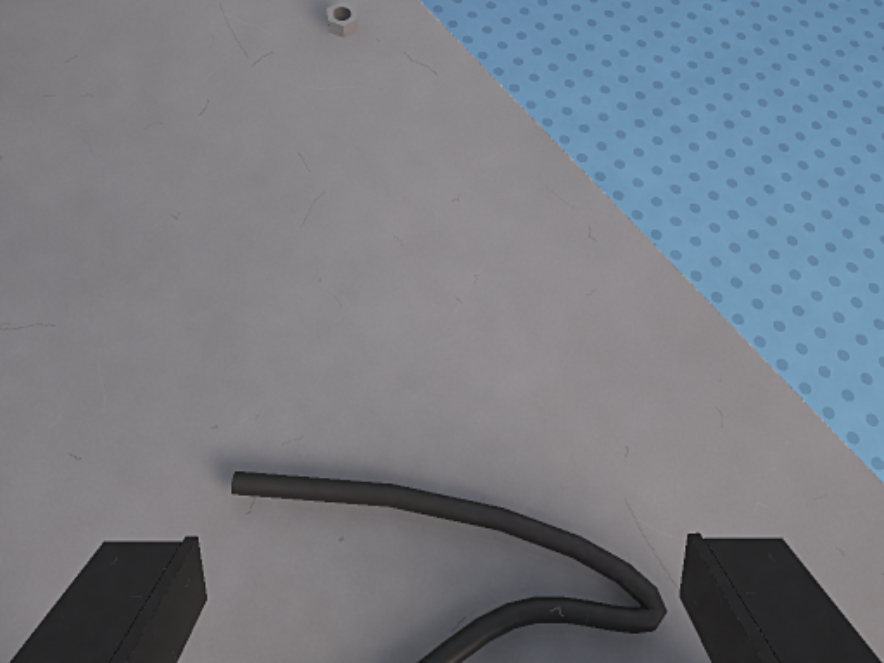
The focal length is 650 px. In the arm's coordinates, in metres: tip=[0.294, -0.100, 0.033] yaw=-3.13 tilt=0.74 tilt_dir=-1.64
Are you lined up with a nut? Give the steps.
Nut: at (337, 18)
Spot straight below the gripper: (422, 583)
Error right in the image ≈ -0.030 m
Error up in the image ≈ 0.178 m
Image right, in the arm's axes = (cos(yaw), sin(yaw)) = (cos(-3.13), sin(-3.13)) = (-1.000, -0.012)
Image up, in the arm's axes = (-sin(yaw), cos(yaw)) = (0.012, -1.000)
Move = error right * image right + error up * image up = -0.030 * (-1.000, -0.012) + 0.178 * (0.012, -1.000) = (0.032, -0.178) m
Goal = tip + move = (0.294, -0.100) + (0.032, -0.178) = (0.326, -0.278) m
Distance to move = sqrt(0.032^2 + (-0.178)^2) = 0.181 m
Lined up (within 0.02 m)? 0.181 >= 0.02, so no
